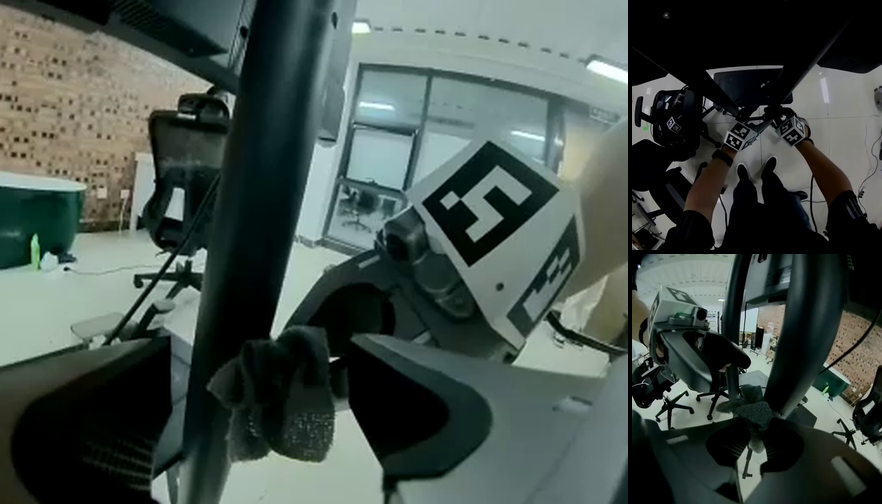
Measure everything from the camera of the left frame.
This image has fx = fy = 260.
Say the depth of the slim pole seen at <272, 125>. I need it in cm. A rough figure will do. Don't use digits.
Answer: Twelve centimetres.
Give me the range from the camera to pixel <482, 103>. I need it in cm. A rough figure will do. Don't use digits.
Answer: Two hundred ninety centimetres.
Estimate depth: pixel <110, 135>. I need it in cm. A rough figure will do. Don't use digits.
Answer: One hundred seventy-seven centimetres.
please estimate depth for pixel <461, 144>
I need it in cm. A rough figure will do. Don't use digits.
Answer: Three hundred ten centimetres.
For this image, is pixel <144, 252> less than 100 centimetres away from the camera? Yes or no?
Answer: No.
